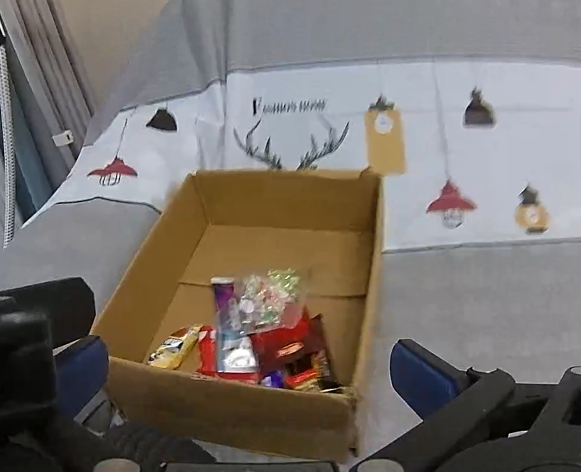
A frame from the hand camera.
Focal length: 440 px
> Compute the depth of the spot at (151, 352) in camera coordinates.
52.2 centimeters.
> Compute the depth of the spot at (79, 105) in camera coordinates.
106.3 centimeters.
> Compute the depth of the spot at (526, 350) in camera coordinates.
47.8 centimeters.
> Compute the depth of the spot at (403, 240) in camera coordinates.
65.9 centimeters.
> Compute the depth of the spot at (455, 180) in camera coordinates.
66.9 centimeters.
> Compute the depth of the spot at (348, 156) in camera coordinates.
70.4 centimeters.
